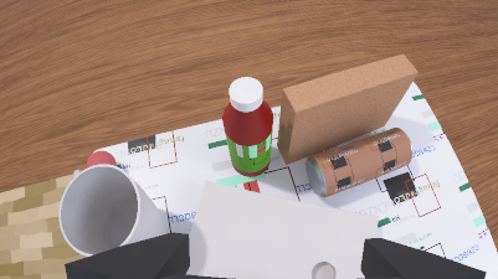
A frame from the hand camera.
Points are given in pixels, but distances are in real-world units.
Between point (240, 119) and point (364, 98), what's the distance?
roughly 5 inches
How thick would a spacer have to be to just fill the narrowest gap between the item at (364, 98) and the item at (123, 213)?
roughly 6 inches
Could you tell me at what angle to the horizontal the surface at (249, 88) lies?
roughly 0°
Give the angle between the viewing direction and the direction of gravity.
roughly 28°
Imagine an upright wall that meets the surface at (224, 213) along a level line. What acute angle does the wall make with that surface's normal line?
roughly 0°
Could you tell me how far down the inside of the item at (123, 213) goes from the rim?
roughly 4 inches
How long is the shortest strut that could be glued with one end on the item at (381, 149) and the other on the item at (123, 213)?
roughly 7 inches
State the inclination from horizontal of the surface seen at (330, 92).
roughly 1°
